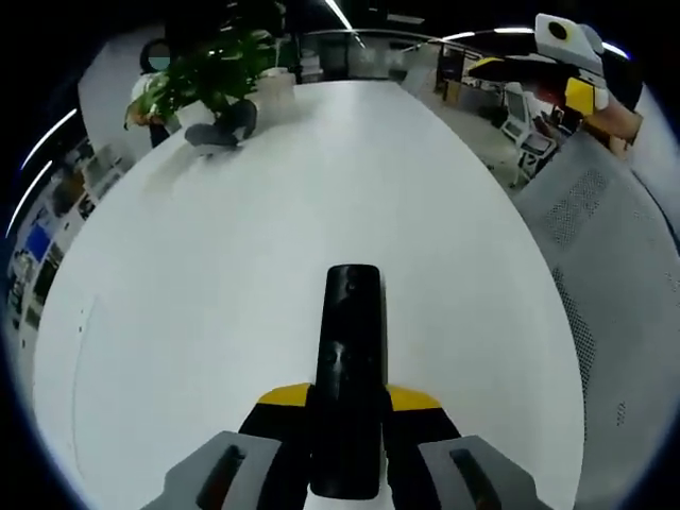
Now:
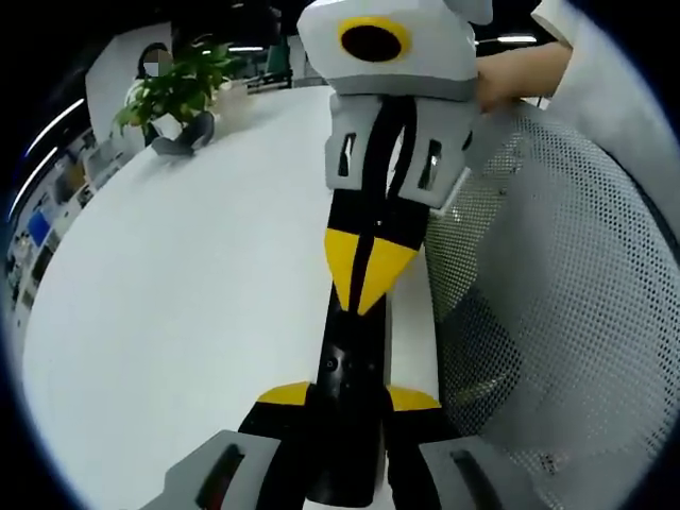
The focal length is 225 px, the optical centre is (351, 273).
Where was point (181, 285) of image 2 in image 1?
hidden
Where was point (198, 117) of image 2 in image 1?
[235, 106]
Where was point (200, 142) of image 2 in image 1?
[241, 133]
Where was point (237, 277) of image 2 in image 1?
[418, 295]
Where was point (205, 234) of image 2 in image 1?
[334, 241]
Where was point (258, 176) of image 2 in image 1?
[361, 174]
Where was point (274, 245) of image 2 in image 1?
[439, 257]
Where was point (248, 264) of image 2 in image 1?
[422, 278]
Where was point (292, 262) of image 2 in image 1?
[466, 274]
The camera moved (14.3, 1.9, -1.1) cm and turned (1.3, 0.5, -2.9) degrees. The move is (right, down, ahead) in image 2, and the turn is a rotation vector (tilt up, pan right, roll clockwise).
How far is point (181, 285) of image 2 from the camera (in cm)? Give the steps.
Same point in image 1: hidden, so can't triangulate
Estimated depth ≈ 16.5 cm
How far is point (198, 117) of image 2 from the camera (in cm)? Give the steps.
Same point in image 1: (235, 106)
Lens distortion: too large to triangulate
Estimated depth ≈ 34.9 cm
